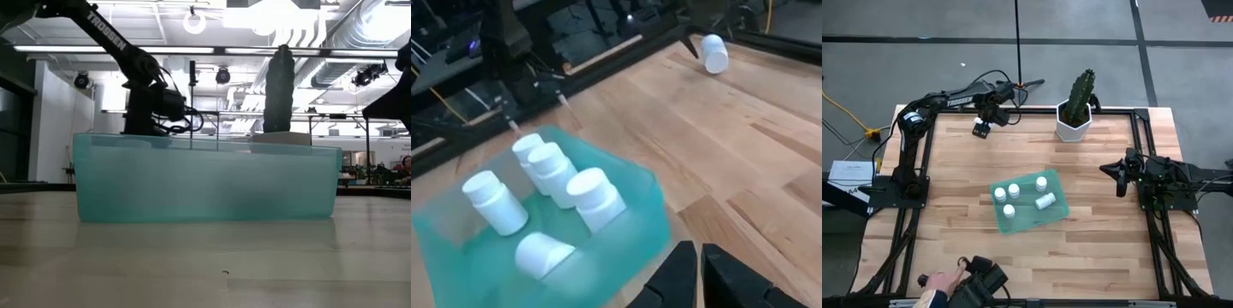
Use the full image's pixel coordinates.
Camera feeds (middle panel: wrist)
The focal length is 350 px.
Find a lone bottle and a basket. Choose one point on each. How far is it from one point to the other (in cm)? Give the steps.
Lone bottle: at (713, 53), depth ≈ 53.9 cm
Basket: at (641, 205), depth ≈ 26.5 cm
Gap in the image plane ≈ 24.5 cm
Depth gap = 53.9 - 26.5 = 27.4 cm
Distance = √(gap in the image plane² + depth gap²) = √(24.5² + 27.4²) = 36.8 cm
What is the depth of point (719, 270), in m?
0.083
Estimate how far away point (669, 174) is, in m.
0.390
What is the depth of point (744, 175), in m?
0.346
